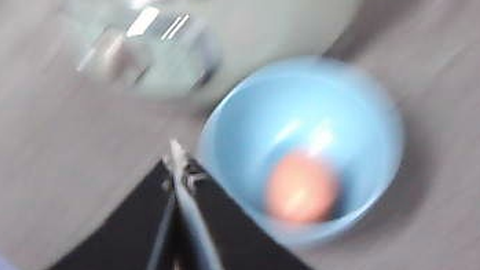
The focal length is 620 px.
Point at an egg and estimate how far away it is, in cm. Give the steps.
Pixel: (301, 189)
Endpoints: (287, 226), (315, 157)
Size in pixels = √((315 - 287)² + (226 - 157)²) = 74 px
Actual size ≈ 4.8 cm
Depth = focal length · actual size / size in pixels = 620 · 4.8 / 74 = 40.2 cm
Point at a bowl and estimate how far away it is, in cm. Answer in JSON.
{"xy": [361, 124], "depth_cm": 42.0}
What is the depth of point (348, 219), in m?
0.357
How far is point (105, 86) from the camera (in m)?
0.530
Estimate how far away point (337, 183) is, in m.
0.407
